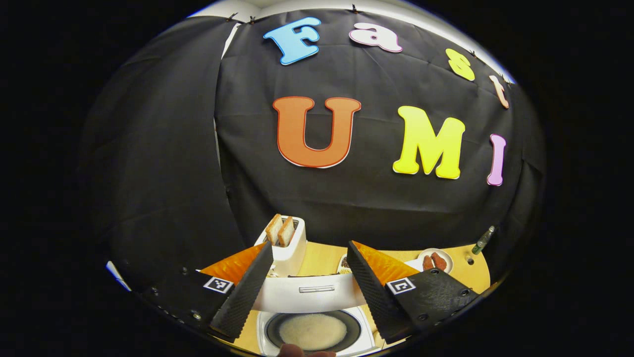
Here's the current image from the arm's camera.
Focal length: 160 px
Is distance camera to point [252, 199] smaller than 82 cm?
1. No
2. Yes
2. Yes
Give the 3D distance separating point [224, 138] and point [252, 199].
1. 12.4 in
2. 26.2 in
1. 12.4 in
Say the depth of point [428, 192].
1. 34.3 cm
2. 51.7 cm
2. 51.7 cm
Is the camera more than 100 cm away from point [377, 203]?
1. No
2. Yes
1. No
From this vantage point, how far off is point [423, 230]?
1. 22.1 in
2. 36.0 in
1. 22.1 in
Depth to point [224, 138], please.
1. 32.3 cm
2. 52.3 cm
2. 52.3 cm
